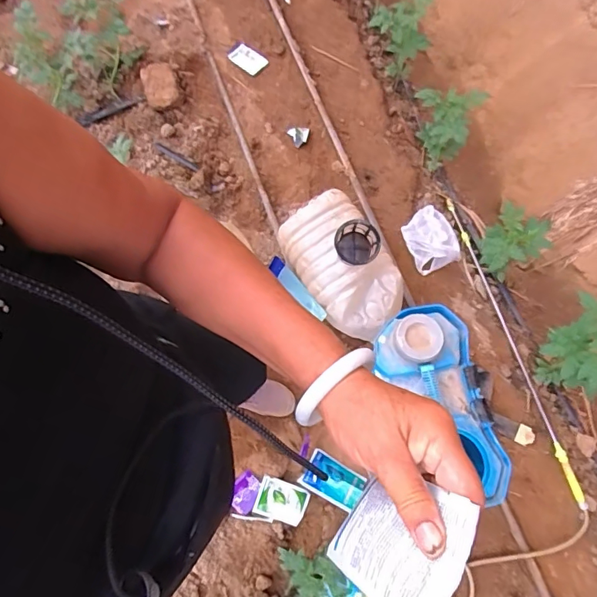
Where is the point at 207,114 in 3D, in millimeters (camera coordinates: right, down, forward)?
(-313, -632, 1596)

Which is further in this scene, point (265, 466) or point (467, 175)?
point (467, 175)

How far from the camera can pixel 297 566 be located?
1043mm

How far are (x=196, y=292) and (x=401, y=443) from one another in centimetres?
19.8

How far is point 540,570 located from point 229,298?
48.03 inches

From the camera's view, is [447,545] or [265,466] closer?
[447,545]

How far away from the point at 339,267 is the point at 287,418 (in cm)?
43.3

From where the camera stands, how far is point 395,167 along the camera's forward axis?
60.21 inches

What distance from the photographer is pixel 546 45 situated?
1393 millimetres

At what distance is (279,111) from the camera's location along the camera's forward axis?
1.623 m

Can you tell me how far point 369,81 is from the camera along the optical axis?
166.1 centimetres

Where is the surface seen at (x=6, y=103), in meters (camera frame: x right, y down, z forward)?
(-0.156, -0.104, 0.248)

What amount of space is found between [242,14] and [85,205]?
172.8 centimetres

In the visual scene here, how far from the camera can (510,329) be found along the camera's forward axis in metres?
1.403

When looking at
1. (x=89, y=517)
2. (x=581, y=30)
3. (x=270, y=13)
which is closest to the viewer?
(x=89, y=517)

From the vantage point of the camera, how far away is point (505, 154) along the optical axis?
4.873ft

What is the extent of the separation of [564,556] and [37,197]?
1391 millimetres

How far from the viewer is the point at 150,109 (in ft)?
5.104

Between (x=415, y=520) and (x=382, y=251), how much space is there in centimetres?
99.1

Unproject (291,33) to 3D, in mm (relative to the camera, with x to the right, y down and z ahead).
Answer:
(-27, -978, 1715)

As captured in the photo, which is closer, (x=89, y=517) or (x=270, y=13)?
(x=89, y=517)

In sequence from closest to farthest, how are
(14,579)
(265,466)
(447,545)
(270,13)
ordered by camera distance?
(447,545) < (14,579) < (265,466) < (270,13)

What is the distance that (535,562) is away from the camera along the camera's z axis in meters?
1.156
